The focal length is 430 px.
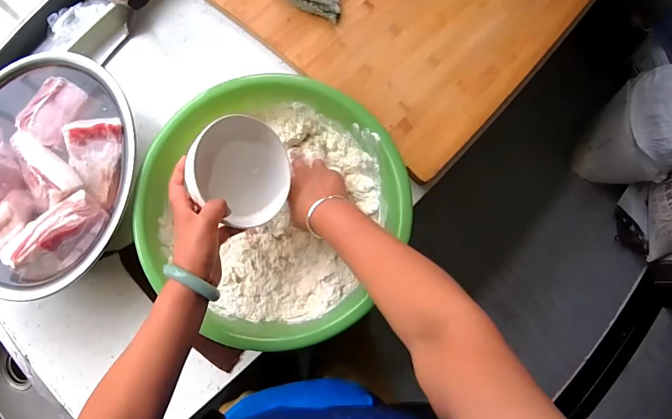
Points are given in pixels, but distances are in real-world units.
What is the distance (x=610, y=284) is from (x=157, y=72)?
163.9cm

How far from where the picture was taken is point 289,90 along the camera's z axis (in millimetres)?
513

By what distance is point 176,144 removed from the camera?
489 millimetres

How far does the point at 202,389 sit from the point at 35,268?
0.972 ft

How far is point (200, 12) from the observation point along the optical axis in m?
0.631

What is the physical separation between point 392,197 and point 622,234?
1.335 meters

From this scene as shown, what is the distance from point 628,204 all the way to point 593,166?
0.200 m

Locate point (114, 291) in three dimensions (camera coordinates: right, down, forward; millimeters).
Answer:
(-330, 120, 563)

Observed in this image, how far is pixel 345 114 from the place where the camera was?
1.755 feet

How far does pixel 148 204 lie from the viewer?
485 mm

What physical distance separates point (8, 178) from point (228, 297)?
0.373 metres

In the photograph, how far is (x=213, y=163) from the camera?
0.485 metres

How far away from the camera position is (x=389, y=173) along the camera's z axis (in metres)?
0.526

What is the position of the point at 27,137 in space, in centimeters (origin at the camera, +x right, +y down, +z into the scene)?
(-43.3, -11.7, 48.4)

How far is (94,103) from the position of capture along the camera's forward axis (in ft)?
1.648

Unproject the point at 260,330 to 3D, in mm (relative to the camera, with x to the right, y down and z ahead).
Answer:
(-89, 145, 488)

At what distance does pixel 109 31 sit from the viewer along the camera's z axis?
0.594 metres
